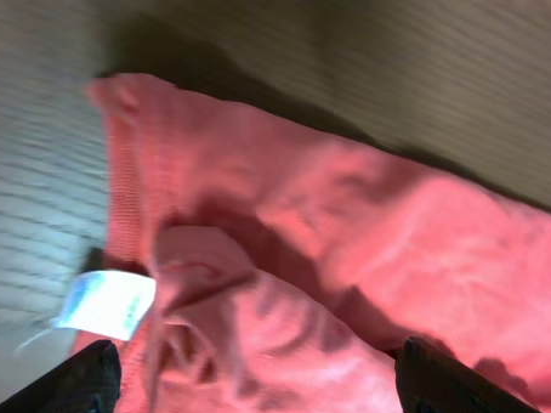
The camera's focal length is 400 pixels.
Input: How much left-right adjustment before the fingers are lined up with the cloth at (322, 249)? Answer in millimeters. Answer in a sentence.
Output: The lateral move that lines the hand up with the cloth at (322, 249) is 29 millimeters right.
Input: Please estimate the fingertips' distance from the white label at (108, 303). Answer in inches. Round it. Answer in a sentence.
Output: Measured at the fingertips, my distance to the white label at (108, 303) is 3 inches.
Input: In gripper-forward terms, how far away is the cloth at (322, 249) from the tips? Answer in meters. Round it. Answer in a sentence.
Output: Projected onto the approach axis, the distance from the fingertips to the cloth at (322, 249) comes to 0.08 meters.
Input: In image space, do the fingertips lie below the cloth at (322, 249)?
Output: Yes.
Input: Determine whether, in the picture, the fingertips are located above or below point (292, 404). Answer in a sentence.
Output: In the picture, the fingertips are above point (292, 404).
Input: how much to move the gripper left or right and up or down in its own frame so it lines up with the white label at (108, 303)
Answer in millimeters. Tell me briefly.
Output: Shift 60 millimeters left and 27 millimeters down.
